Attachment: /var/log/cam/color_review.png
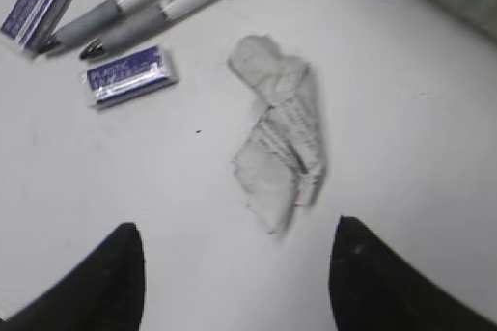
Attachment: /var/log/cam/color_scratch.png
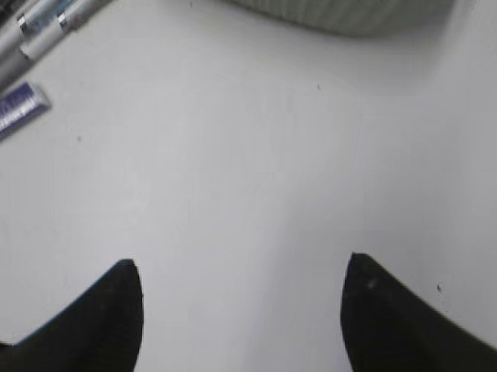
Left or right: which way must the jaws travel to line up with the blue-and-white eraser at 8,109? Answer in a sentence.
The answer is left.
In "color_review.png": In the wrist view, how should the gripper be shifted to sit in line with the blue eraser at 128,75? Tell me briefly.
About 2.2 inches to the left and 0.4 inches up.
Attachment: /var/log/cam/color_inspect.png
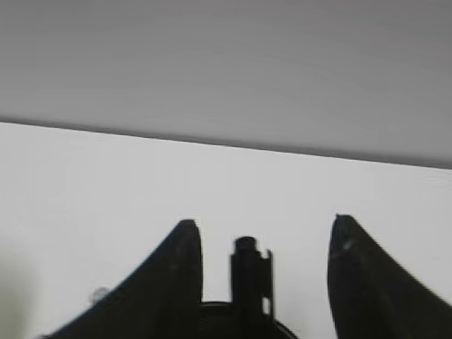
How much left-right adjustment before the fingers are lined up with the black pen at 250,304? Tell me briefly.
About 0.2 inches to the left.
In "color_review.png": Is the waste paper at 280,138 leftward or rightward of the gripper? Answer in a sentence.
I'd say right.
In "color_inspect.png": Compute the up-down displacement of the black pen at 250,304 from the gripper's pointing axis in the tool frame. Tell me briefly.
Approximately 1.2 inches down.
